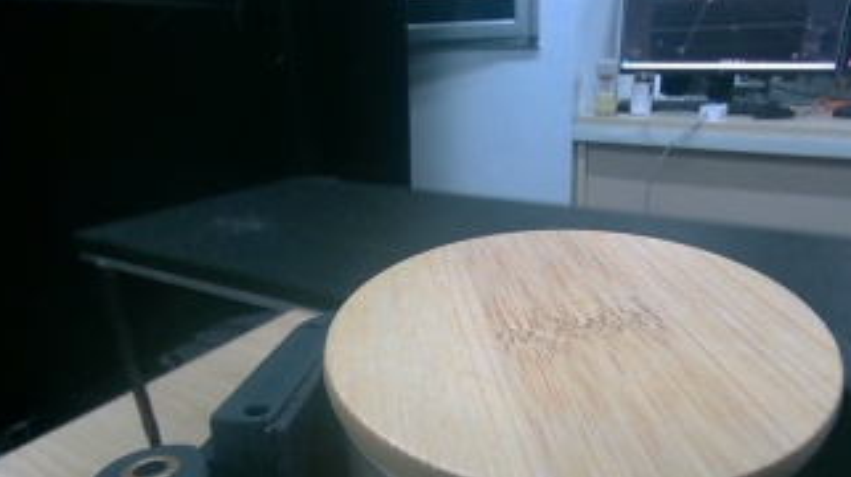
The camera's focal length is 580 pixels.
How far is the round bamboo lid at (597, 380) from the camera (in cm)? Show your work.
Physical size: about 5.9 cm
Edge pixels: (327, 380), (841, 380)
Size in the image = 841 - 327 = 514 px
Depth = focal length * physical size / size in the image = 580 * 5.9 / 514 = 6.7 cm
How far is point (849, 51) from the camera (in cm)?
151.8
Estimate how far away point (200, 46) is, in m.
1.387
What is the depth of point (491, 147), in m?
1.742
